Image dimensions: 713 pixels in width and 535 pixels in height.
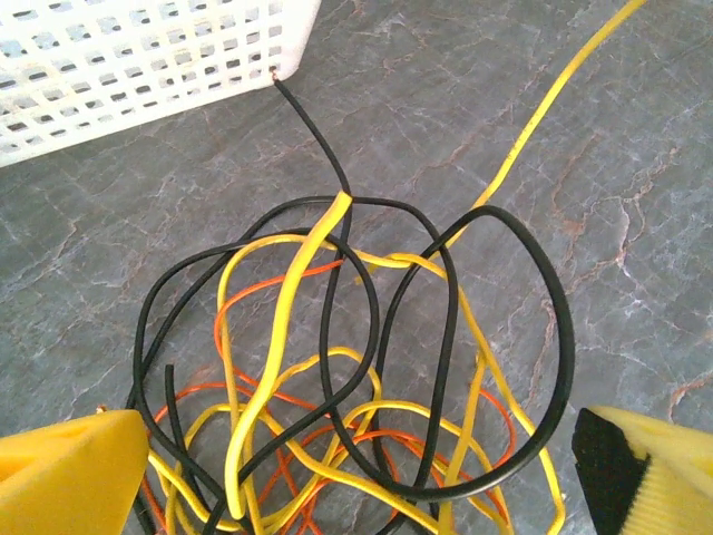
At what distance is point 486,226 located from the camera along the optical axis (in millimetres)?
219

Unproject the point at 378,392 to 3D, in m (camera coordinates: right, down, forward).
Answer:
(0.011, 0.052, 0.183)

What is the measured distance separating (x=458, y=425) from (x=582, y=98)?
0.668 ft

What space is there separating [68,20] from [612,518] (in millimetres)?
198

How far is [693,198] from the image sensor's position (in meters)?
0.235

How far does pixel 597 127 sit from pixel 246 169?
0.198 m

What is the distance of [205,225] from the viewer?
20.8 centimetres

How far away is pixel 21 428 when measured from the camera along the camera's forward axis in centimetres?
17.0

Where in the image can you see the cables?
(292, 307)

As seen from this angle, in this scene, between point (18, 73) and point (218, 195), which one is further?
point (218, 195)

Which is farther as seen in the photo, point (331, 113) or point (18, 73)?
point (331, 113)

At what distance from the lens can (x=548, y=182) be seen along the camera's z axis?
0.762ft

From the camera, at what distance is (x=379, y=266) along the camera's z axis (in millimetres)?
207

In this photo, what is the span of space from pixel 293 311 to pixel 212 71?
4.65 inches

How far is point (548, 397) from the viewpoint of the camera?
0.190 meters

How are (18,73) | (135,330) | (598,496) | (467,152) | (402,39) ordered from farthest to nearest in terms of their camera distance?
(402,39), (467,152), (135,330), (18,73), (598,496)

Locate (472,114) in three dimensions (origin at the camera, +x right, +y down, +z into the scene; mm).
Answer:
(69, -87, 246)

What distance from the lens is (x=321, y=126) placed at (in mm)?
235
